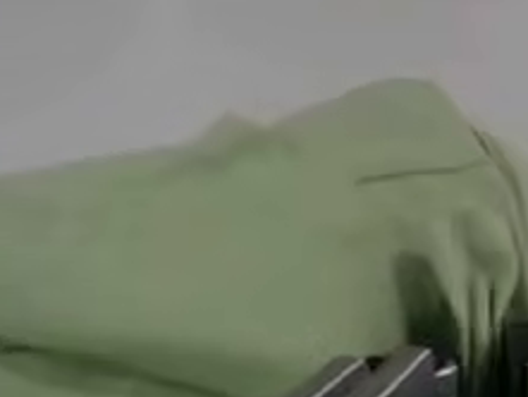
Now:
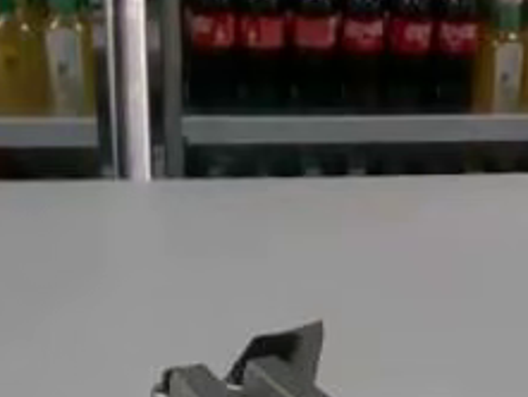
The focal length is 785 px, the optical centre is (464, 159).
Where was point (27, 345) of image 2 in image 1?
out of view
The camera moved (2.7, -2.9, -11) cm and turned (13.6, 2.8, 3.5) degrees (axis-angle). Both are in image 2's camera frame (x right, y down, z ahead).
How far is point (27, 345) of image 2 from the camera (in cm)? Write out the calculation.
Match in image 1: out of view, so can't triangulate
Depth ≈ 40.4 cm
